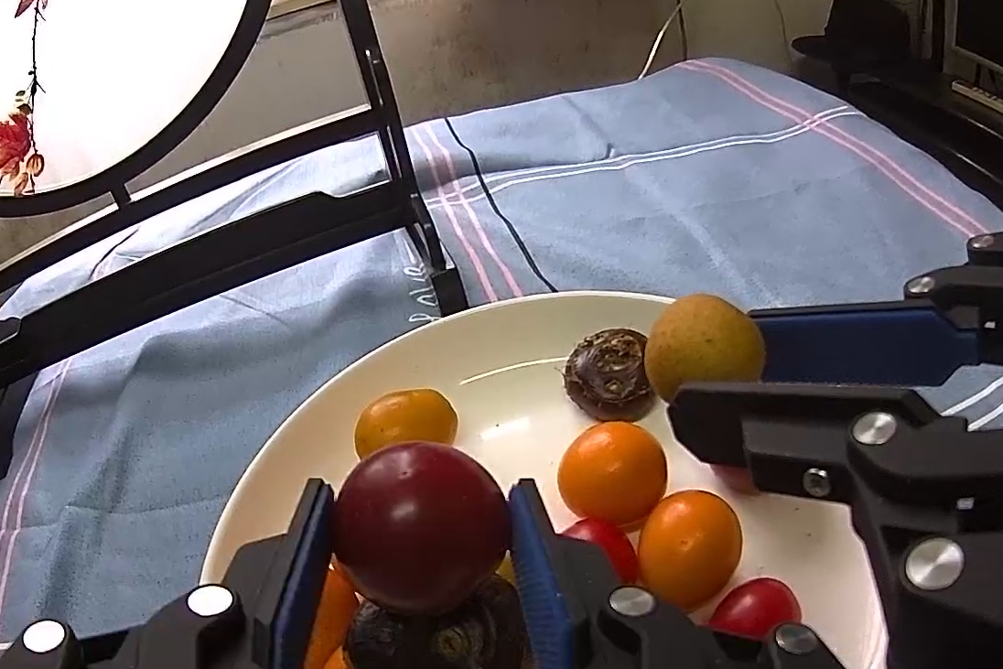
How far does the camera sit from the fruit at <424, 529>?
The camera is 10.2 cm from the fruit at <424, 529>.
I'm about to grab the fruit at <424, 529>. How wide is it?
Probably around 3.5 cm.
